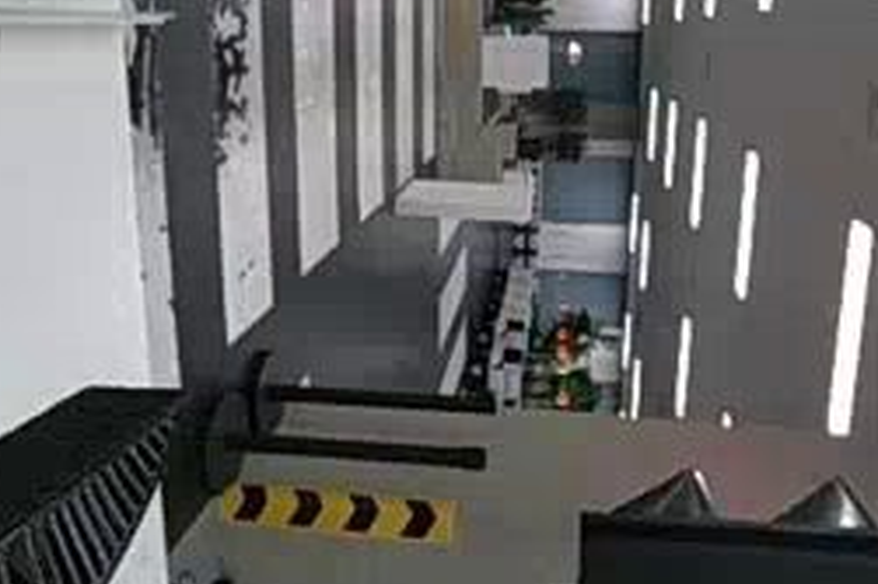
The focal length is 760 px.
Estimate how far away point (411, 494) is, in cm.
256.1
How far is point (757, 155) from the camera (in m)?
6.168
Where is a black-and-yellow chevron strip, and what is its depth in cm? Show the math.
Location: (285, 508)
Edge pixels: (221, 502), (451, 524)
Size in pixels = √((451 - 221)² + (524 - 502)²) = 231 px
True size ≈ 76.2 cm
Depth = focal length × true size / size in pixels = 760 × 76.2 / 231 = 250.7 cm
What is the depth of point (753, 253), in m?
6.137
